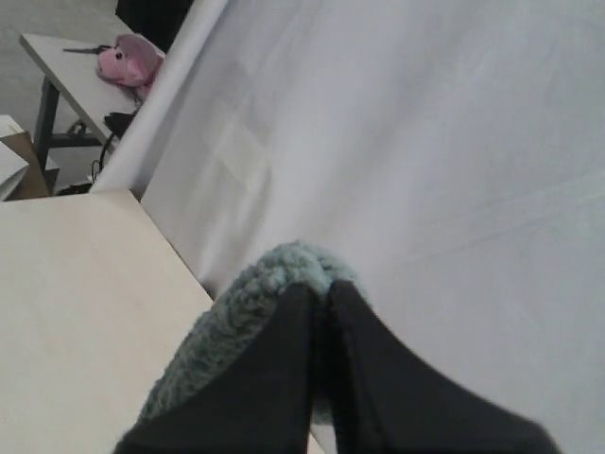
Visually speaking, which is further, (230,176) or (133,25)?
(133,25)

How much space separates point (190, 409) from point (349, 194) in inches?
22.27

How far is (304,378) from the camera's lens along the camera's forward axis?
74mm

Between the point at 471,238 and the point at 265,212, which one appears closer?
the point at 471,238

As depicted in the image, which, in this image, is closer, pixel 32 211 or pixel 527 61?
pixel 527 61

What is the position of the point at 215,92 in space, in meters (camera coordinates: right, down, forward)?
(-0.138, -0.185, 0.743)

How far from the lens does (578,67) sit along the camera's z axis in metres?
0.447

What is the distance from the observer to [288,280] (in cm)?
12.0

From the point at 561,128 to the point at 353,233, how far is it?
27.3cm

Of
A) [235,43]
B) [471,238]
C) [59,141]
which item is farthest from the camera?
[59,141]

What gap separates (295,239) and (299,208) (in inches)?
1.91

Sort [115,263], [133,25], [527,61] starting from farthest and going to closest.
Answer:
[133,25], [115,263], [527,61]

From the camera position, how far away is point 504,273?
20.27 inches

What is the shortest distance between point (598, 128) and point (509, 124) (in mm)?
80

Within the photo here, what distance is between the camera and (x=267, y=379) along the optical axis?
72 mm

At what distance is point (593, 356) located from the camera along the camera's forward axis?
47.2 cm

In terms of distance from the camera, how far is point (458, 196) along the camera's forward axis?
1.751ft

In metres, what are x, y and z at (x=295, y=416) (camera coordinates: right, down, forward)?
(-0.001, 0.027, 0.060)

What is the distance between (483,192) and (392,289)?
0.172m

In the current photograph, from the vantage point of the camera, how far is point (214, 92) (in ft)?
2.442

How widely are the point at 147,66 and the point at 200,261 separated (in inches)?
25.45

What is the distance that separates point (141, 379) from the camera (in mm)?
648

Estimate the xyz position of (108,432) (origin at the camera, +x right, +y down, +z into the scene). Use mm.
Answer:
(-236, 273, 574)
